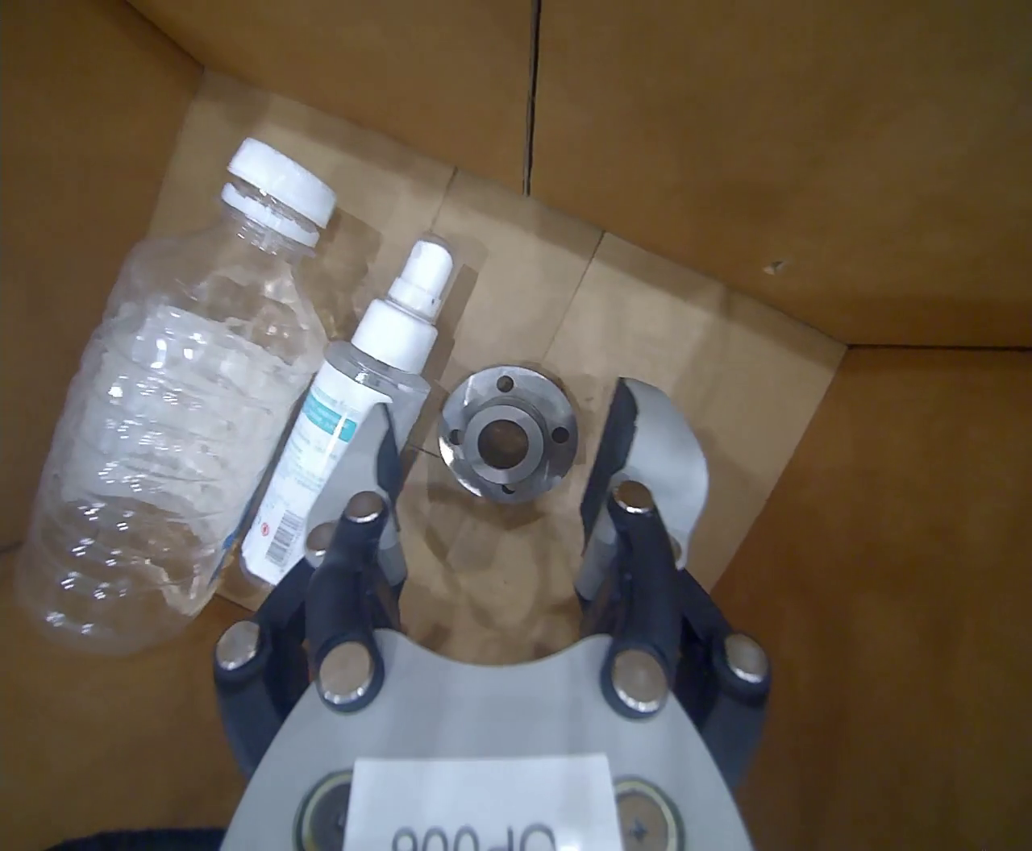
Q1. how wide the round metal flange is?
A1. About 0.054 m.

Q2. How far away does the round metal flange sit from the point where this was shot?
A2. About 0.152 m.

